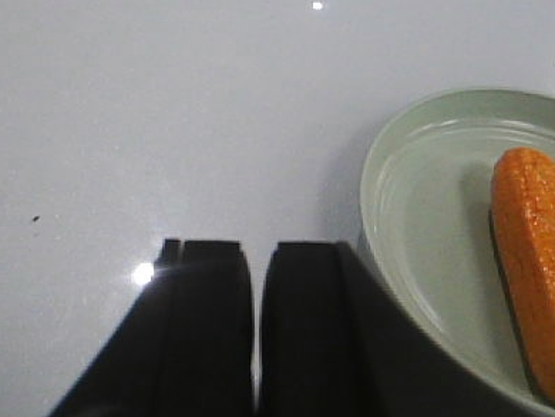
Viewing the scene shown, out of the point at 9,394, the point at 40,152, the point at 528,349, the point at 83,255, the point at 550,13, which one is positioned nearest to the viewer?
the point at 9,394

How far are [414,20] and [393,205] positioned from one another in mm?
184

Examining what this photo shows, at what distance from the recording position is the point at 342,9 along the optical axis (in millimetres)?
488

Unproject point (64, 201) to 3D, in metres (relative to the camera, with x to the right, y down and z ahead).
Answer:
(-0.110, -0.004, 0.360)

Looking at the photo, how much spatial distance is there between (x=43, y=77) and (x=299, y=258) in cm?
34.4

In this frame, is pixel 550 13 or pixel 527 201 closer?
pixel 527 201

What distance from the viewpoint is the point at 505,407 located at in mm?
75

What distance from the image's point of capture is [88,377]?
8.0cm

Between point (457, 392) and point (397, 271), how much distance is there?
0.275m

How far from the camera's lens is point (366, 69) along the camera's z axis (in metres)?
0.452

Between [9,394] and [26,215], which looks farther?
[26,215]

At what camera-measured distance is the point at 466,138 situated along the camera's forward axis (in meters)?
0.407

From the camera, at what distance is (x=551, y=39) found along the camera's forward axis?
1.634 ft

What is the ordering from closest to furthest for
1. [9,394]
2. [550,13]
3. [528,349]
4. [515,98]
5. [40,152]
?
1. [9,394]
2. [528,349]
3. [40,152]
4. [515,98]
5. [550,13]

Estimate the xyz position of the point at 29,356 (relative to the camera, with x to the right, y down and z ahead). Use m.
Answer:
(-0.107, 0.063, 0.311)

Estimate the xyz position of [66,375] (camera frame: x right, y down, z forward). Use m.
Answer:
(-0.090, 0.070, 0.308)

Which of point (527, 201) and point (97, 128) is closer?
point (527, 201)

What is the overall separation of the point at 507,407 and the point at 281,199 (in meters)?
0.305

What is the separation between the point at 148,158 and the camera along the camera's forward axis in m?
0.383

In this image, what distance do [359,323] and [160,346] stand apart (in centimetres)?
2.5

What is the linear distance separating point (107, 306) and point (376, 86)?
0.220 metres

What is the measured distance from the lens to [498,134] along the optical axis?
16.30 inches

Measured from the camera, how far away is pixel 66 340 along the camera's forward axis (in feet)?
1.039
